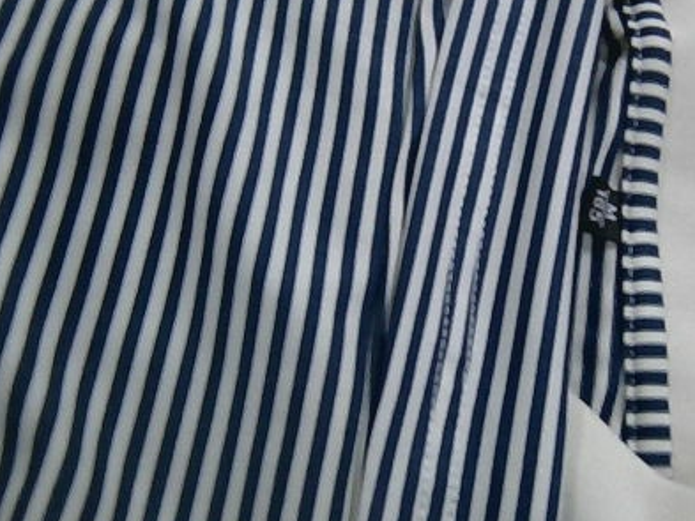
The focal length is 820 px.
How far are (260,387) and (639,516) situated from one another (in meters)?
0.089

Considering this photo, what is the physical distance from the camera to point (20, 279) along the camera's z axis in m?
0.176

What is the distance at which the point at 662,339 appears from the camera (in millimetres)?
197

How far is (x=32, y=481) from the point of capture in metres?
0.163

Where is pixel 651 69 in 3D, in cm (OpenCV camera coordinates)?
(8.1, -5.1, 21.5)

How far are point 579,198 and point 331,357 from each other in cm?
7.4

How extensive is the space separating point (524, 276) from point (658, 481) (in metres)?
0.056

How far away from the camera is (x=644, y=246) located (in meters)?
0.205

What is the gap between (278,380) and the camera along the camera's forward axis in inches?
6.95

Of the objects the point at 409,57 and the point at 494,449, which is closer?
the point at 494,449

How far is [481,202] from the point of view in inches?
7.63

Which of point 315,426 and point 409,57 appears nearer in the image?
point 315,426

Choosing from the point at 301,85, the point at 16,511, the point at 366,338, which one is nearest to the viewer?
the point at 16,511

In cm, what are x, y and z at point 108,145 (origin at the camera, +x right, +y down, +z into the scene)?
(-5.3, -2.5, 18.9)

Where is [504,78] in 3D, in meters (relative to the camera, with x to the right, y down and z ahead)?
(0.040, -0.046, 0.206)

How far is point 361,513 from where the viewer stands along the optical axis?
0.552 ft

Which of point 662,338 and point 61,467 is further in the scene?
point 662,338

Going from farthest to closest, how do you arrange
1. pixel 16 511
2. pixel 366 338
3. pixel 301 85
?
1. pixel 301 85
2. pixel 366 338
3. pixel 16 511

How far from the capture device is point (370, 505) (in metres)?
0.169

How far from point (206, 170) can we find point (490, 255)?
0.067m

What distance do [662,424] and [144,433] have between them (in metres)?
0.119

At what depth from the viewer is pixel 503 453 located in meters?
0.175

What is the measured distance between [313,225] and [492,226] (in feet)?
0.137
